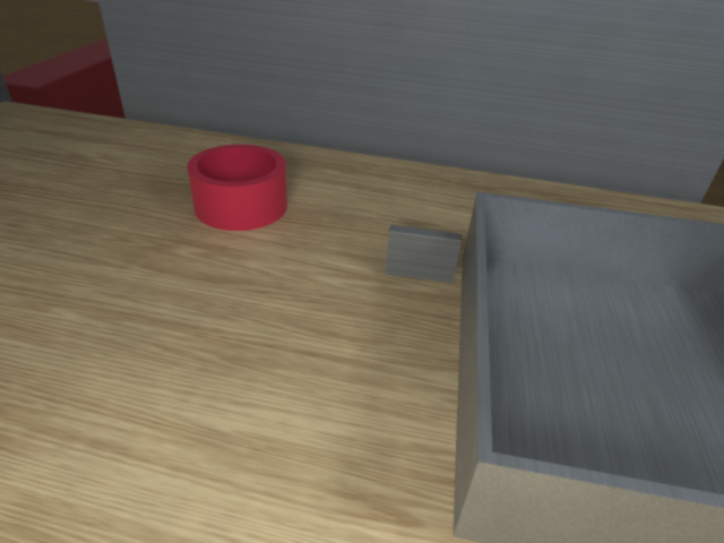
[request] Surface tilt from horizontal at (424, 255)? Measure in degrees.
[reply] about 90 degrees
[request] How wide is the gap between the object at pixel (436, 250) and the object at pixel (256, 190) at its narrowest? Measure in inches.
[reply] about 5 inches
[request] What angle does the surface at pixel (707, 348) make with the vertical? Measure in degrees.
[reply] about 90 degrees
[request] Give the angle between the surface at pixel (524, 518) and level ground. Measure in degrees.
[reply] about 90 degrees
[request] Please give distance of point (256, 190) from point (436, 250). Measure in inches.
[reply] about 7 inches
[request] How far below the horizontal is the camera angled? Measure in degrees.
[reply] about 37 degrees
